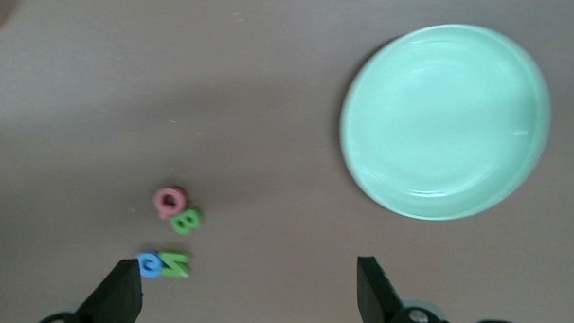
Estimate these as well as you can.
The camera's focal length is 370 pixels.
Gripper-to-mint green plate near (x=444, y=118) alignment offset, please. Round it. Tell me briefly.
Shift 0.19 meters right and 0.05 meters up.
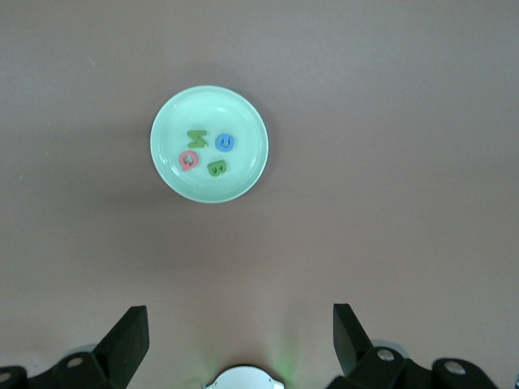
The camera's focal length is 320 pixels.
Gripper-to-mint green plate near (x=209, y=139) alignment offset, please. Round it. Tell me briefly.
Shift 0.08 meters left and 0.11 meters up.
